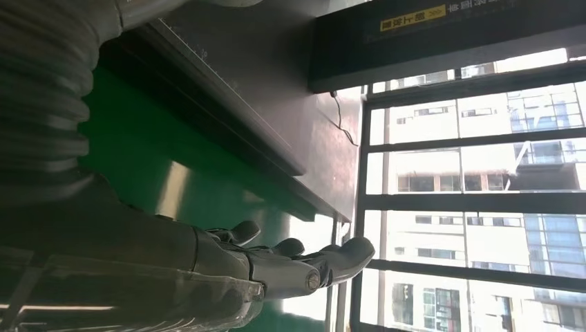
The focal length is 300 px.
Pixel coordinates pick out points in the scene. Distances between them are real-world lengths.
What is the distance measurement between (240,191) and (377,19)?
34.1 centimetres

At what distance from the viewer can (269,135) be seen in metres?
0.379

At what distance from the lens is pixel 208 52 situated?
28.4 centimetres

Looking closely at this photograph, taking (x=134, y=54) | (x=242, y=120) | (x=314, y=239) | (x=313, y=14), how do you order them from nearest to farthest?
(x=134, y=54), (x=242, y=120), (x=313, y=14), (x=314, y=239)

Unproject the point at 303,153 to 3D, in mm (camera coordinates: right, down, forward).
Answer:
(18, -26, 467)

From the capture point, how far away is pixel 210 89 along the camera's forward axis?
0.963ft

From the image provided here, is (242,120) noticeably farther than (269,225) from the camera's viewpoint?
No

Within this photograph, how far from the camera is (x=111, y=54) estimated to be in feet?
0.864

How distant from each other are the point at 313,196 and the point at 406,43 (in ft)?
1.038

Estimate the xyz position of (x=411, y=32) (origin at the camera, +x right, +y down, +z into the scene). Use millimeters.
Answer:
(169, -194, 418)

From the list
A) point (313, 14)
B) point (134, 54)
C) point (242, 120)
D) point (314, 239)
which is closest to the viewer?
point (134, 54)

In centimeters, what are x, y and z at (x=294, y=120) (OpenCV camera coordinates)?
(0.4, -7.4, 44.0)

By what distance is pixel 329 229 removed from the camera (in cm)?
78.3

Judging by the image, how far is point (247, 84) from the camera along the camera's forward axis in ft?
1.117

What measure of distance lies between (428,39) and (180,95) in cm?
33.1

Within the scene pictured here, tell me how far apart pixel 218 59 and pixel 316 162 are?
1.062ft

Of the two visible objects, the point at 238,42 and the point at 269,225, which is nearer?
the point at 238,42

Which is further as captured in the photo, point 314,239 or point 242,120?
point 314,239

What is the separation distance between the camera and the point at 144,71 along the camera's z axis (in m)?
0.280

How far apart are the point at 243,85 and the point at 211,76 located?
0.169 ft

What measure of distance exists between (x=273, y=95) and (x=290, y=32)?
0.115 meters

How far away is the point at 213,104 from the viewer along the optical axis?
31.6 centimetres

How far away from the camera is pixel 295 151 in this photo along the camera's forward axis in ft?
1.446
